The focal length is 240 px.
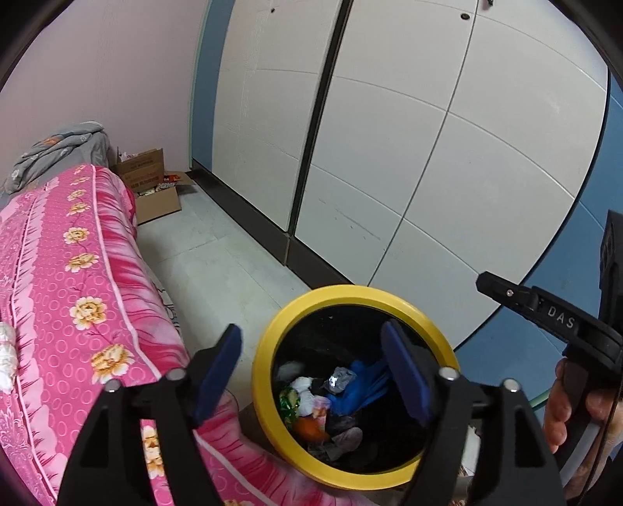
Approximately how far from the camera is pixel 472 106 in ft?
1.160

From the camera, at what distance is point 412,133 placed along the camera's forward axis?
49.2cm

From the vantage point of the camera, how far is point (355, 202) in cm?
70.9

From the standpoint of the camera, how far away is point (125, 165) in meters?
0.917

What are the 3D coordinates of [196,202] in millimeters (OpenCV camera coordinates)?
(-740, -405, 1381)

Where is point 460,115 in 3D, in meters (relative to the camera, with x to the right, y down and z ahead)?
(0.341, -0.342, 0.387)

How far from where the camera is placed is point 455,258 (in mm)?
541

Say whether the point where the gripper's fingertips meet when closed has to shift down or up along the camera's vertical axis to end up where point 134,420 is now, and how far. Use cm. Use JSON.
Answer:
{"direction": "down", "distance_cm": 2.0}

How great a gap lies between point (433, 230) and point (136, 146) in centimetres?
169.2

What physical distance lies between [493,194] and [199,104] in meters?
1.592

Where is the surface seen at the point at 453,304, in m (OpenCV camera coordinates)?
(0.405, 0.114, 0.591)

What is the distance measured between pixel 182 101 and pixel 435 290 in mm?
1748

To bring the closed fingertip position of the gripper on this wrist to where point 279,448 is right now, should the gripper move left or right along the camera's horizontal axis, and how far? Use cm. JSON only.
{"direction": "left", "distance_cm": 2.8}

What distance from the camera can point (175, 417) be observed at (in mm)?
51

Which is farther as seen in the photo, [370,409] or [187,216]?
[187,216]

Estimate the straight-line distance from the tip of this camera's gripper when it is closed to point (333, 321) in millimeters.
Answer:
230

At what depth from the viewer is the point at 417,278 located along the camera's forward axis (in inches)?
25.69

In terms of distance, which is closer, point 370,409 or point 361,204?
point 370,409

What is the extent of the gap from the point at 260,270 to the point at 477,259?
2.874 feet

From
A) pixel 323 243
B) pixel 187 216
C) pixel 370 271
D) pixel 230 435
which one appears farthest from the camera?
pixel 187 216

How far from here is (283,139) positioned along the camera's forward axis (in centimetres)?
80.1

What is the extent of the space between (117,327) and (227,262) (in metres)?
0.909

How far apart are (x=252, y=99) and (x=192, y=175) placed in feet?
3.222

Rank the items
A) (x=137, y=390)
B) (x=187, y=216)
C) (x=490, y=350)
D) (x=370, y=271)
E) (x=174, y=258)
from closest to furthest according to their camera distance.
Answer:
(x=137, y=390) < (x=490, y=350) < (x=370, y=271) < (x=174, y=258) < (x=187, y=216)

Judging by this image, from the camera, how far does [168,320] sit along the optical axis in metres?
0.272

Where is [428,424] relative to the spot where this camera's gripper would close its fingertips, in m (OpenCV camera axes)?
(0.038, 0.016, -0.074)

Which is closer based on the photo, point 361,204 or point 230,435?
point 230,435
